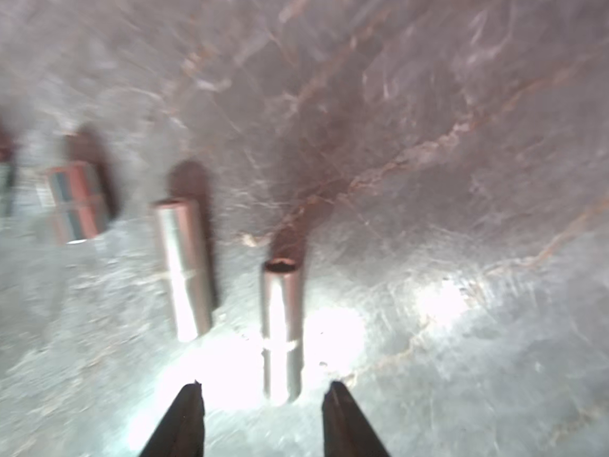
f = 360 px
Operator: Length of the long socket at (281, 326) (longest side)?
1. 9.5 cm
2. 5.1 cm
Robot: 2
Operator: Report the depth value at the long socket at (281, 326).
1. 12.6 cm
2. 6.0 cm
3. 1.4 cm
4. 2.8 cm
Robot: 1
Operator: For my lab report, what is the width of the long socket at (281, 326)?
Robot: 1.5 cm
